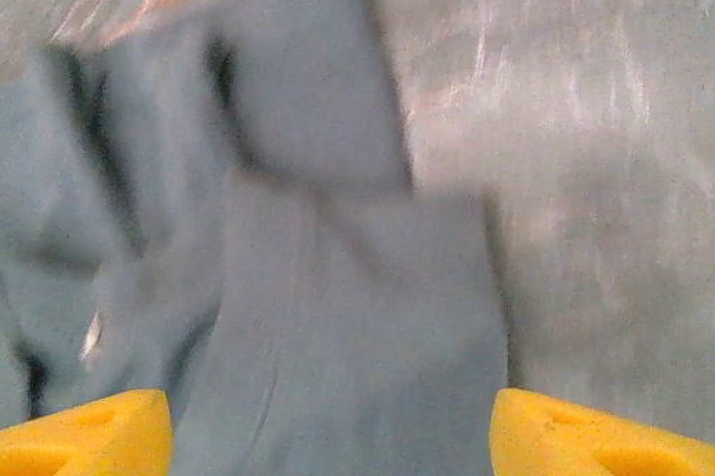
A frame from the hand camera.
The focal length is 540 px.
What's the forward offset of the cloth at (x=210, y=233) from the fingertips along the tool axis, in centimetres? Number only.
12.3

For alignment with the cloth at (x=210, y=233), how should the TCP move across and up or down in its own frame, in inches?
left: 1.9, down: 1.2

